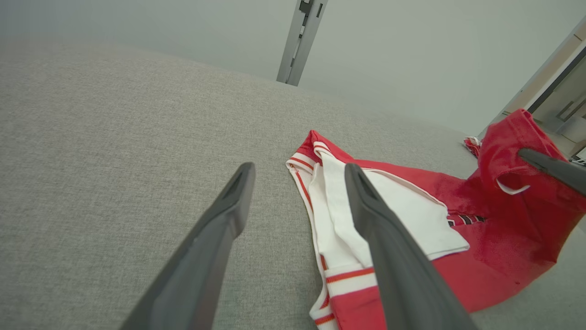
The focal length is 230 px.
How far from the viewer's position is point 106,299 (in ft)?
0.402

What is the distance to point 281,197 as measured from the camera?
0.686ft

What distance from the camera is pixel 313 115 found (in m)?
0.345

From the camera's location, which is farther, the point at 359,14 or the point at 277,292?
the point at 359,14

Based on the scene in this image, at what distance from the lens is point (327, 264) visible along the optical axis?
0.535ft

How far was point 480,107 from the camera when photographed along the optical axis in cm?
94.3

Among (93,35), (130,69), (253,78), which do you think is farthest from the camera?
(93,35)

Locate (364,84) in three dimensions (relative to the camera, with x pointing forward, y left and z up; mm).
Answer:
(785, -254, 257)

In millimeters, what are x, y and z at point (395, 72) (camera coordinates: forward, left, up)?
(772, -358, 298)

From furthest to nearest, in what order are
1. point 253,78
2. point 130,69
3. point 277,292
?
point 253,78
point 130,69
point 277,292

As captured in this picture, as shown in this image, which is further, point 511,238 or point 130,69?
point 130,69

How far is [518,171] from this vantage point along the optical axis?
223mm

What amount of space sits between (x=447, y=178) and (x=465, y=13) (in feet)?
2.307

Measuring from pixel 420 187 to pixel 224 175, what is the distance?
22.9 centimetres

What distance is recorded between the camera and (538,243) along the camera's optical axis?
25.0 cm

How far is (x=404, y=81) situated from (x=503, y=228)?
66.6 cm

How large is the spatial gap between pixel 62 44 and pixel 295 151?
0.371 meters

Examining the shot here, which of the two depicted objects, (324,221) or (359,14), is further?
(359,14)

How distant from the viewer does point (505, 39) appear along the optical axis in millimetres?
759

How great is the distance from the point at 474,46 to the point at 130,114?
102.6 centimetres

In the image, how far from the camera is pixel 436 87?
0.841 metres

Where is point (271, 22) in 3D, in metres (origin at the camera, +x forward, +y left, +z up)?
(0.614, 0.059, 0.375)

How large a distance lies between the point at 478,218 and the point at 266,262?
0.275m
